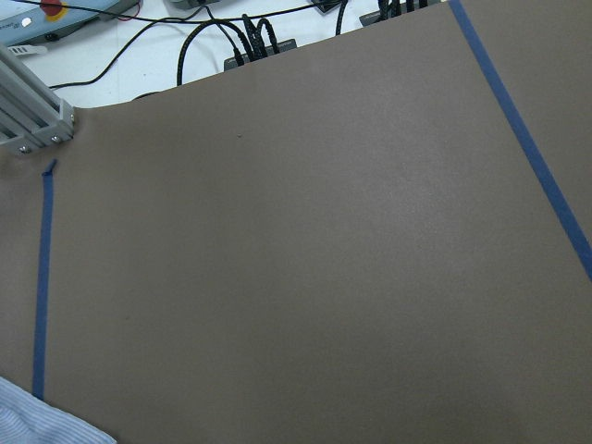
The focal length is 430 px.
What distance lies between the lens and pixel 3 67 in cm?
33.1

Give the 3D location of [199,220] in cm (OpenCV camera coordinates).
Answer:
(-8.0, 0.0, 34.9)

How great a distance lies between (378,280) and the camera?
0.299 meters

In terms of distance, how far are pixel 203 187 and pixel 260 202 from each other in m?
0.054

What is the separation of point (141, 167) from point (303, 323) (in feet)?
0.673

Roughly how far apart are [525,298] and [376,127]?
6.67 inches

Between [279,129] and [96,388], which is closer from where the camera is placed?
[96,388]

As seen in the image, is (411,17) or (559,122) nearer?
(559,122)

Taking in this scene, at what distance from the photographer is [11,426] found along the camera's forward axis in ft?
1.012

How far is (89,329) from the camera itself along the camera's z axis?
329mm

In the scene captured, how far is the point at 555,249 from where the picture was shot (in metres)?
0.285

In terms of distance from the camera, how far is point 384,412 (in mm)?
265

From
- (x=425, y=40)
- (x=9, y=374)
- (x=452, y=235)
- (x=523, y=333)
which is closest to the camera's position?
(x=523, y=333)

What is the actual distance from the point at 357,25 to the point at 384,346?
16.02 inches

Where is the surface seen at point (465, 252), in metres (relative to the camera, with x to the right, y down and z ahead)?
(0.117, 0.022, 0.296)

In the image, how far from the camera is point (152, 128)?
400 millimetres

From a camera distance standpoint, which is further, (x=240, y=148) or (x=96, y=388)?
(x=240, y=148)

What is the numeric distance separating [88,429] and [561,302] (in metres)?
0.328

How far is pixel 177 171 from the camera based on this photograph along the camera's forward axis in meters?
0.374

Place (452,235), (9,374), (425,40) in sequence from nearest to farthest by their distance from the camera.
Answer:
(452,235) → (9,374) → (425,40)

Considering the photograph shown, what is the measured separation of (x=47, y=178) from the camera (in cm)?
39.9

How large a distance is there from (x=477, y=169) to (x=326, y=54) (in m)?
0.175

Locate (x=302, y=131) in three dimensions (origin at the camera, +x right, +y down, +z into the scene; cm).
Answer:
(0.4, -7.6, 36.5)
